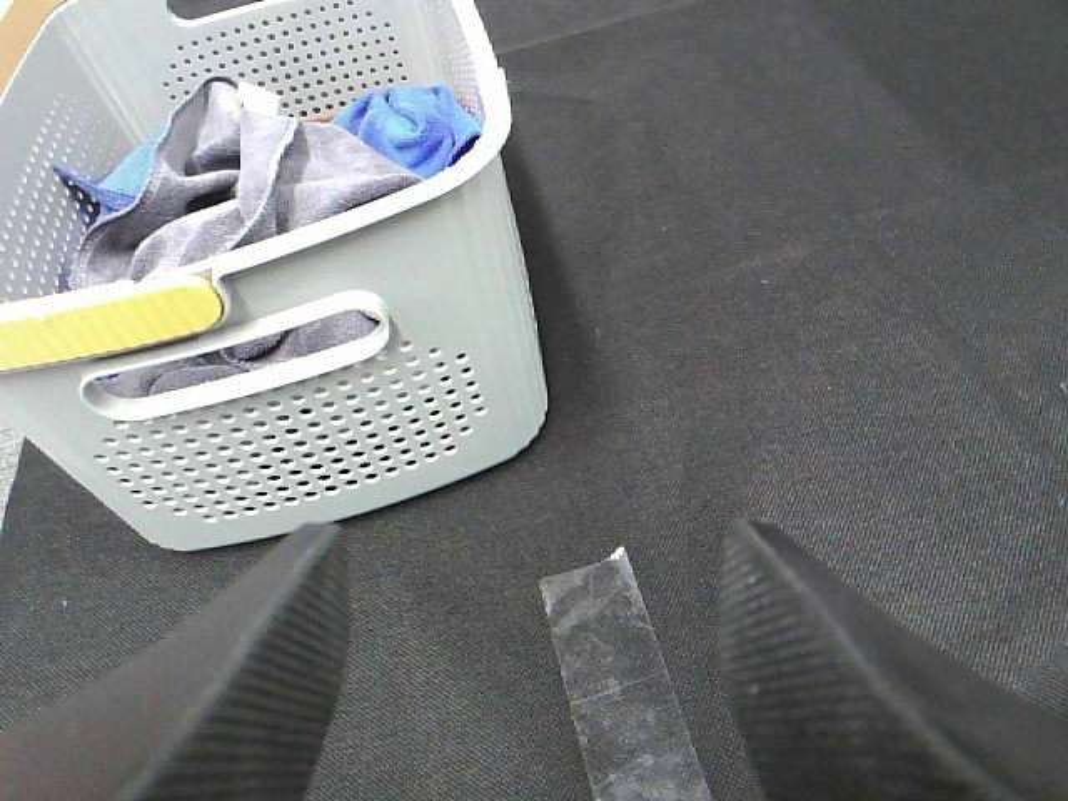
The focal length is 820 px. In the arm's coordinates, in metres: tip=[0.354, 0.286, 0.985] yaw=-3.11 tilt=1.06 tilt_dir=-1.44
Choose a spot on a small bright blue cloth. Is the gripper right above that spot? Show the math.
Small bright blue cloth: at (409, 125)
Where the gripper would land: below the picture
Offset right in the picture ≈ -0.100 m
Offset up in the picture ≈ 0.386 m
Picture right, in the arm's axes = (cos(yaw), sin(yaw)) = (cos(-3.11), sin(-3.11)) = (-1.000, -0.032)
Picture up, in the arm's axes = (-sin(yaw), cos(yaw)) = (0.032, -1.000)
Move = offset right · picture right + offset up · picture up = -0.100 · (-1.000, -0.032) + 0.386 · (0.032, -1.000) = (0.112, -0.383) m
Target = tip + move = (0.354, 0.286) + (0.112, -0.383) = (0.466, -0.097) m
Distance to move = √(0.112² + (-0.383)²) = 0.399 m
Lined up (within 0.02 m)? 0.399 ≥ 0.02, so no
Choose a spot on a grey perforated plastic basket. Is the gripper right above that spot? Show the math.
Grey perforated plastic basket: at (336, 441)
Where the gripper would land: below the picture
Offset right in the picture ≈ -0.121 m
Offset up in the picture ≈ 0.168 m
Picture right, in the arm's axes = (cos(yaw), sin(yaw)) = (cos(-3.11), sin(-3.11)) = (-1.000, -0.032)
Picture up, in the arm's axes = (-sin(yaw), cos(yaw)) = (0.032, -1.000)
Move = offset right · picture right + offset up · picture up = -0.121 · (-1.000, -0.032) + 0.168 · (0.032, -1.000) = (0.126, -0.164) m
Target = tip + move = (0.354, 0.286) + (0.126, -0.164) = (0.480, 0.122) m
Distance to move = √(0.126² + (-0.164)²) = 0.207 m
Lined up (within 0.02 m)? 0.207 ≥ 0.02, so no
